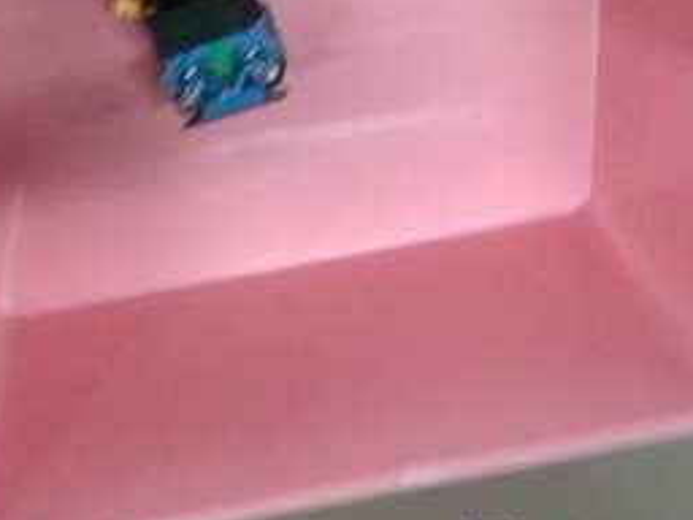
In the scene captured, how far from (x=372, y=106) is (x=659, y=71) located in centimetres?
8.9

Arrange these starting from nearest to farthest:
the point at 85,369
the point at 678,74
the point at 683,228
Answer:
the point at 678,74
the point at 683,228
the point at 85,369

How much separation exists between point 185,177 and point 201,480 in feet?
0.33

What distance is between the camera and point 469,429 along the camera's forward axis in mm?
321

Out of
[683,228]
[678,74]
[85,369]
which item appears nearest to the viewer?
[678,74]

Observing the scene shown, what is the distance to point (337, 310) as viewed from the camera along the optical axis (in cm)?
36.2

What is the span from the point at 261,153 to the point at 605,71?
0.375 ft

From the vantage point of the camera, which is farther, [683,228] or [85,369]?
[85,369]

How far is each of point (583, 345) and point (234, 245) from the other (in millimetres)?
120

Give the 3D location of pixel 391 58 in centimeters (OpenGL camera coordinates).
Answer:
(1.4, 6.5, -33.5)

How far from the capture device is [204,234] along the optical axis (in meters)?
0.36

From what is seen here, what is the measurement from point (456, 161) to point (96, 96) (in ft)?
0.41

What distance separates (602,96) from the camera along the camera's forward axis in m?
0.35

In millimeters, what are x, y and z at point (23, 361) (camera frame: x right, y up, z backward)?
(-111, -35, -353)

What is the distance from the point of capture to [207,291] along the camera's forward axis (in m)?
0.37

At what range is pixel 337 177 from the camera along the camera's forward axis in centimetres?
35.9

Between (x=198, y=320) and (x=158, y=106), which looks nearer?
(x=158, y=106)

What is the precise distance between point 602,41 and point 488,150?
0.05m

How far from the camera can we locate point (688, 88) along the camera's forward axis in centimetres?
30.0

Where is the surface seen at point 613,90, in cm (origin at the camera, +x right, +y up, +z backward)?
(8.5, 5.5, -34.5)

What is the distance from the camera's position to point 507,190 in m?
0.38

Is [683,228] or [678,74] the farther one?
[683,228]

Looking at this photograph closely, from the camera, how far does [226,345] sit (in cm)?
35.3
